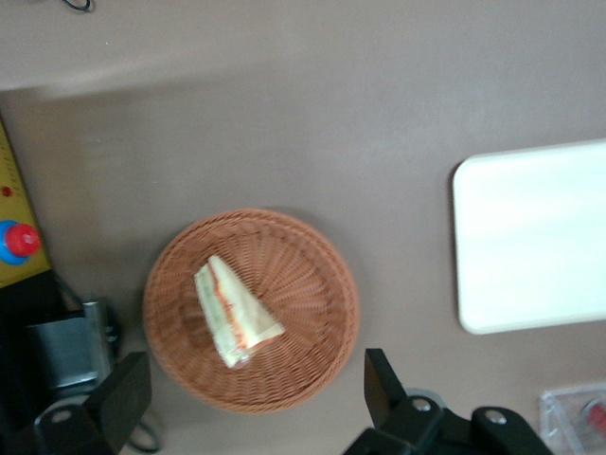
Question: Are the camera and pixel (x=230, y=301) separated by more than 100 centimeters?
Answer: No

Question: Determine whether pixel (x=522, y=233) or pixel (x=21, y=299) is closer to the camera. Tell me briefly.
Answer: Going with pixel (x=21, y=299).

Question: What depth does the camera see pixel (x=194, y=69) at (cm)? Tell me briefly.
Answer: Looks like 49.8 centimeters.

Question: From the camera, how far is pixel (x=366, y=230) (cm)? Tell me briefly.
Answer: Close to 54.2 centimeters.

